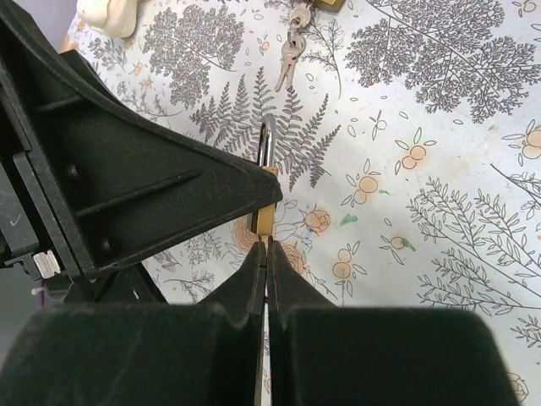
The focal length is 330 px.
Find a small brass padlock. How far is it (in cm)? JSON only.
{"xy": [259, 222], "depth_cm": 14.7}
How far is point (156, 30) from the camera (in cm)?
37.4
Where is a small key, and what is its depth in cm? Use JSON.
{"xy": [292, 51], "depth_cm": 26.9}
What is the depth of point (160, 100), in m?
0.35
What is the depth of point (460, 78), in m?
0.20
